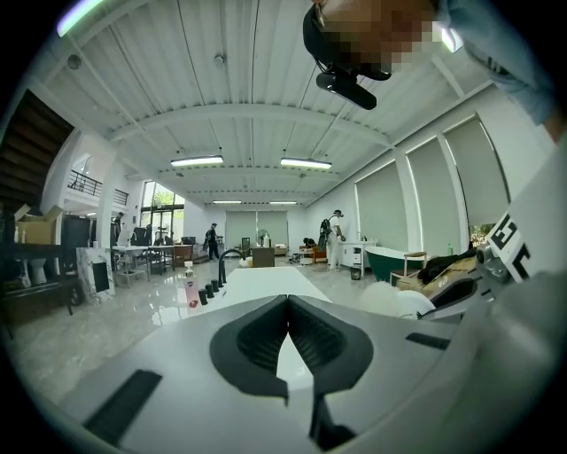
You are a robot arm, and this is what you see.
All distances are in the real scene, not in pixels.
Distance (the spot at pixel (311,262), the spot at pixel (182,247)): 462 cm
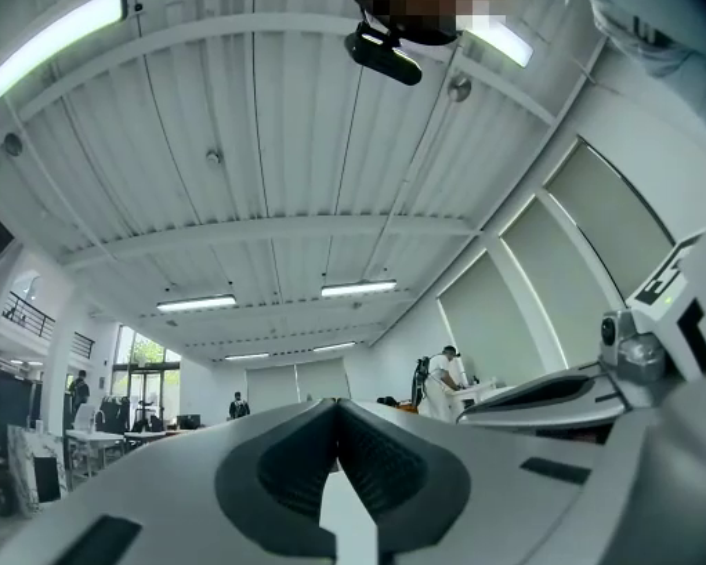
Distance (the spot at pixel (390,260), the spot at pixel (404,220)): 89 cm
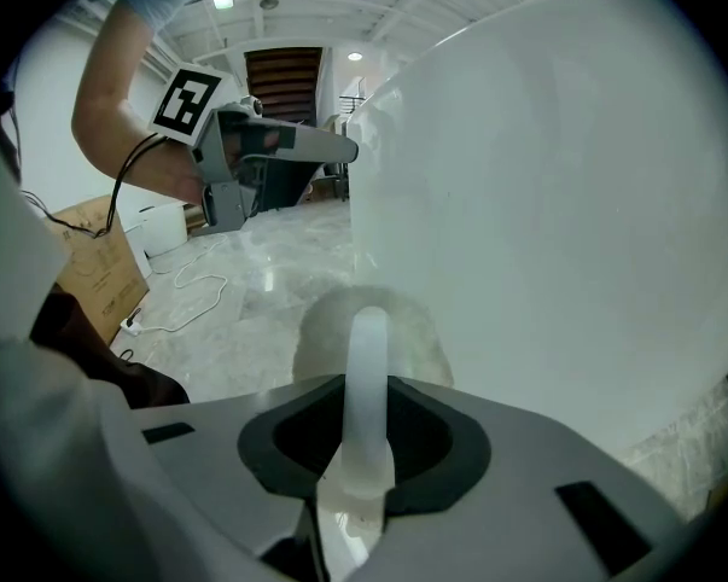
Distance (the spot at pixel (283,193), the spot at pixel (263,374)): 43 cm
